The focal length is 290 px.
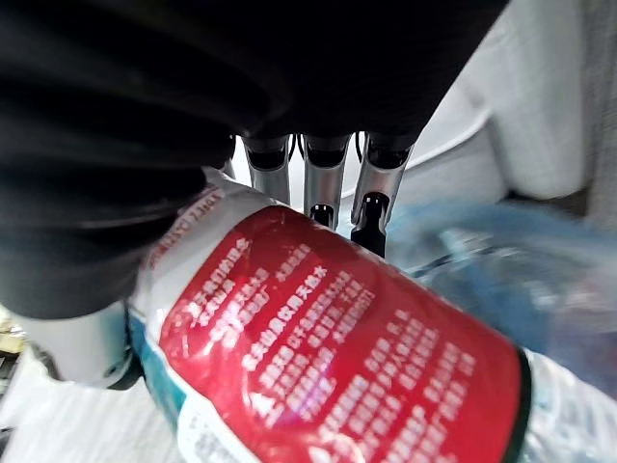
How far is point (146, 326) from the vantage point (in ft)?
0.255

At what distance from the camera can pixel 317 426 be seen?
6.3 centimetres

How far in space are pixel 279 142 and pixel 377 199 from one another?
0.050 meters

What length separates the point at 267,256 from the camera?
78mm

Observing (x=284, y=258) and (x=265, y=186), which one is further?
(x=265, y=186)

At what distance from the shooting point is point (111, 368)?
8.3 centimetres

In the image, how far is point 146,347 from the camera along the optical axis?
0.078 m

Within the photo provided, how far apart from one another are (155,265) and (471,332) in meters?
0.084

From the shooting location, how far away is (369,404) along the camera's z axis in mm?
63

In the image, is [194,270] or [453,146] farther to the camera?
[453,146]

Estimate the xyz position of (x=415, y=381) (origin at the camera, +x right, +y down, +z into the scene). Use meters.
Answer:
(0.026, 0.031, 0.064)

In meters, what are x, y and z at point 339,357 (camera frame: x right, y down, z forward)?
(0.009, 0.026, 0.066)

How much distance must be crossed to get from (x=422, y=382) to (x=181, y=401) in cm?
5.7

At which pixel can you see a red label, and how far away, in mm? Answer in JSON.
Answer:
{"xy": [337, 367], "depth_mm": 65}

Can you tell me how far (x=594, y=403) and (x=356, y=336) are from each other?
5.5 centimetres

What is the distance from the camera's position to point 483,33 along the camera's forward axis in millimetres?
61

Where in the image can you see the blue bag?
(481, 255)

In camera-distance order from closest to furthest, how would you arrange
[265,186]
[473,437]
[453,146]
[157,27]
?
[157,27]
[473,437]
[265,186]
[453,146]

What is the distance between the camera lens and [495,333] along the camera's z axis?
7.6cm
